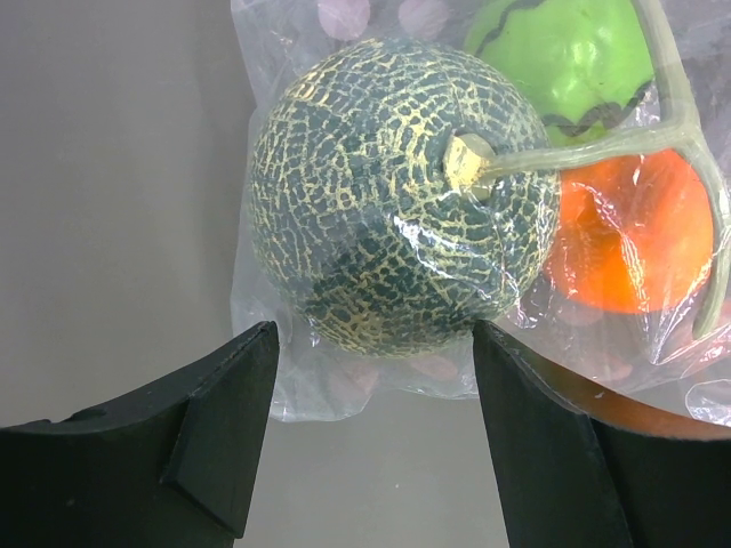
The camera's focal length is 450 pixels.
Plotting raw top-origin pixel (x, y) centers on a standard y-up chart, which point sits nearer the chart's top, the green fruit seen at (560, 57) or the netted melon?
the netted melon
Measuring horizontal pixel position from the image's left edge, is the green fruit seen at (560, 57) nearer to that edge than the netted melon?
no
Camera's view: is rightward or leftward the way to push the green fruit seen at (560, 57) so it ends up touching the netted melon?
leftward
